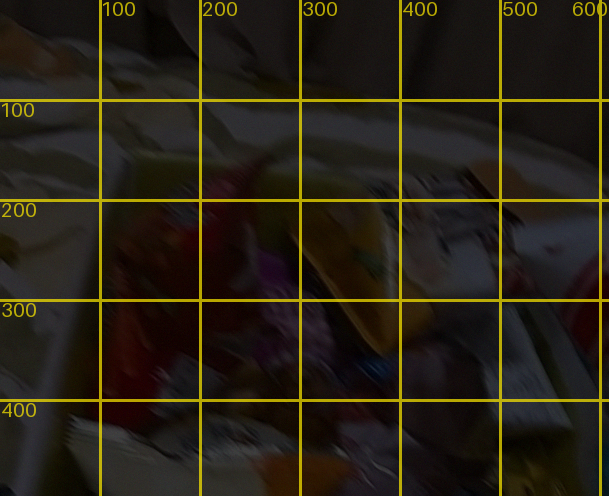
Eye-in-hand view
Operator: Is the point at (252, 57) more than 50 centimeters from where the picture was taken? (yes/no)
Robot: yes
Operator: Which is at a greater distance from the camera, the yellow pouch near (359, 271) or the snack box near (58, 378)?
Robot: yellow pouch
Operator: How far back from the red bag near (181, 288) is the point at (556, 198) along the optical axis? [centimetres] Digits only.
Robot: 90.3
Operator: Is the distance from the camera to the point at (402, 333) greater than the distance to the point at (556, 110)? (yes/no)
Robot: no
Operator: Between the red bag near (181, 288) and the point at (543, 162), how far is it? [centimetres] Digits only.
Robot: 111.2
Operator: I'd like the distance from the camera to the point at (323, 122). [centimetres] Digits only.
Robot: 113.0
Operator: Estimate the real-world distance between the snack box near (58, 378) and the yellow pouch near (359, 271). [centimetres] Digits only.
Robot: 15.3
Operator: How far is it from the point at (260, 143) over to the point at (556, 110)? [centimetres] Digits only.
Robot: 78.0
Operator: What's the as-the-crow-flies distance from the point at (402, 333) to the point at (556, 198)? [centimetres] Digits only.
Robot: 96.1
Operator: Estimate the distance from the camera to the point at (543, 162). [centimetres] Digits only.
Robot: 122.1
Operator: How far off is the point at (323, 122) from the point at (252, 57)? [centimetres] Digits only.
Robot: 26.8
